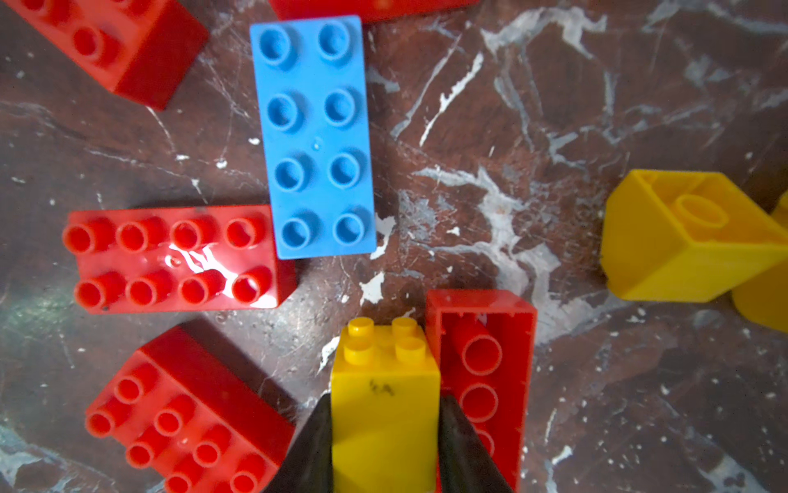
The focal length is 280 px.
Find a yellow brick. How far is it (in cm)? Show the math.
Pixel: (384, 375)
Edges: (331, 405), (438, 405)
Size in pixels = 438 - 331 = 107 px
Actual size ≈ 3.1 cm
Distance = focal length · actual size / size in pixels = 280 · 3.1 / 107 = 8.1 cm
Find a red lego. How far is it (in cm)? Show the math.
Pixel: (190, 259)
Edges: (77, 263), (276, 256)
Size in pixels = √((276 - 77)² + (263 - 256)²) = 199 px
Actual size ≈ 6.4 cm
Distance = focal length · actual size / size in pixels = 280 · 6.4 / 199 = 9.0 cm
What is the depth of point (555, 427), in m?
0.119
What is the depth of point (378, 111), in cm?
9.9
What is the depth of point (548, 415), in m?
0.118
